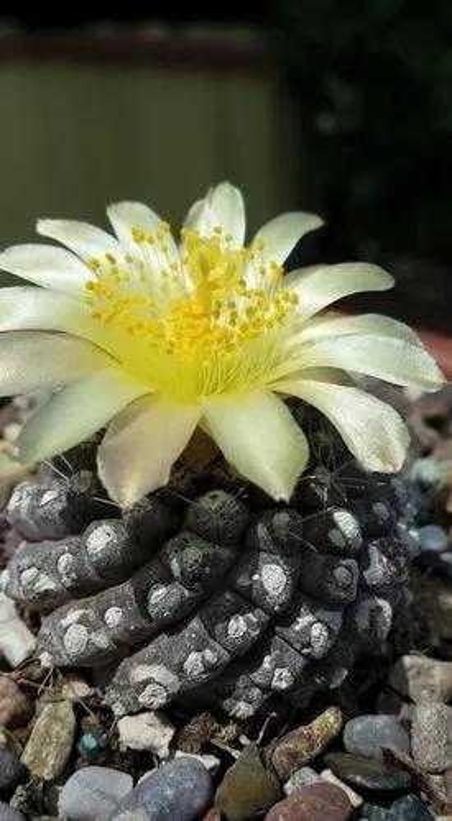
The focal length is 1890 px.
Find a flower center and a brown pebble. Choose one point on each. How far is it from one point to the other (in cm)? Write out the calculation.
Flower center: pixel (189, 296), depth ~ 27.2 cm
Brown pebble: pixel (50, 741), depth ~ 26.1 cm
Gap in the image plane ~ 6.5 cm
Depth gap = 27.2 - 26.1 = 1.1 cm
Straight-line distance = sqrt(gap in the image plane**2 + depth gap**2) = sqrt(6.5**2 + 1.1**2) = 6.6 cm
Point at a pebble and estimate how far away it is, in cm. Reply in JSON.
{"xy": [367, 772], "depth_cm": 25.7}
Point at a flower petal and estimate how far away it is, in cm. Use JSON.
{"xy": [375, 358], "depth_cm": 25.4}
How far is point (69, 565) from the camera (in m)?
0.26
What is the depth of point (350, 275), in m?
0.27
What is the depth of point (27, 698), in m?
0.27
